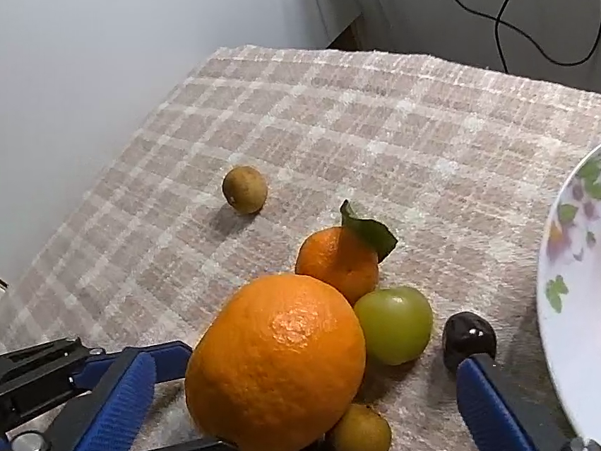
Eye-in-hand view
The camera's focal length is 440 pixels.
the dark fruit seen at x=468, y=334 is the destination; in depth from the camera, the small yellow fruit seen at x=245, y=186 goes closer
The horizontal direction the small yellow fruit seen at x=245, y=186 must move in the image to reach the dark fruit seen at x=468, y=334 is right.
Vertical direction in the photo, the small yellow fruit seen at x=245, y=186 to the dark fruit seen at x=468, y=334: down.
